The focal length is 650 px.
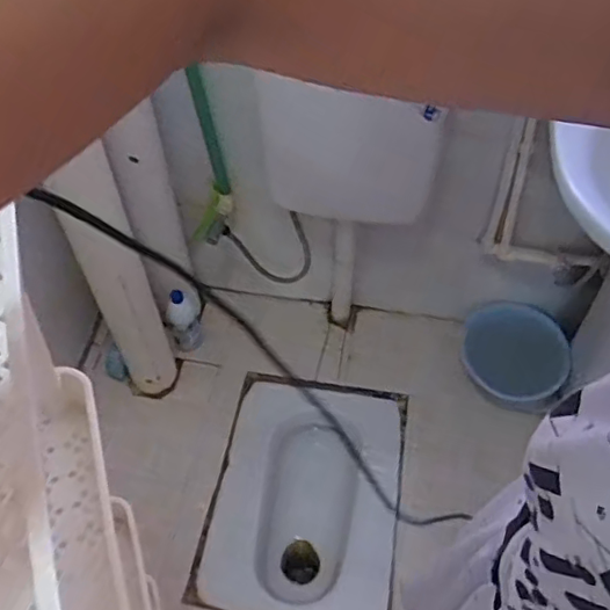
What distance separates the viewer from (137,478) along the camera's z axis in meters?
1.444

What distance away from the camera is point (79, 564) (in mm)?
555

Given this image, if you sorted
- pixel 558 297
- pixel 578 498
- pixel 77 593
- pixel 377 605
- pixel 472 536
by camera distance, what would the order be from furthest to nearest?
pixel 558 297, pixel 377 605, pixel 472 536, pixel 77 593, pixel 578 498

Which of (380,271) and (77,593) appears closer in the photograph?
(77,593)

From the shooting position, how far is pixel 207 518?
1.460 m

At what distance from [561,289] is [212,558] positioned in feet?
3.196

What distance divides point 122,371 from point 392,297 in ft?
2.171

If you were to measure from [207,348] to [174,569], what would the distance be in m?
0.498

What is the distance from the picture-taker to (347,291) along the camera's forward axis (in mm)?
1589

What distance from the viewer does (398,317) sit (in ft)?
5.319

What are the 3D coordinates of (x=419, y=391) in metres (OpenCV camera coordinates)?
(0.273, 0.206, 1.548)

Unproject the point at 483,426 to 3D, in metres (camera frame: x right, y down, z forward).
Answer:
(0.409, 0.278, 1.491)

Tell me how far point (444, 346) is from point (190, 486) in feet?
2.229

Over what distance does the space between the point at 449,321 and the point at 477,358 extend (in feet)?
0.414

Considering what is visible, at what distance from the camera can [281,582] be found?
1.506 m

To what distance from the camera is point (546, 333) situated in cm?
150.8

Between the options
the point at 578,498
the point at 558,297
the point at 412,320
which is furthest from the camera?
the point at 412,320

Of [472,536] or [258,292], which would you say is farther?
[258,292]

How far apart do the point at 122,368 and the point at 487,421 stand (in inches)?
33.53

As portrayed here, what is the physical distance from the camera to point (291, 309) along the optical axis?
1673mm

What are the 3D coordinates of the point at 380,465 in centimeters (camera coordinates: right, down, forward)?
(17.2, 36.3, 148.0)

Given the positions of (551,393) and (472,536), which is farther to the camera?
(551,393)

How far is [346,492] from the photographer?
1.593m
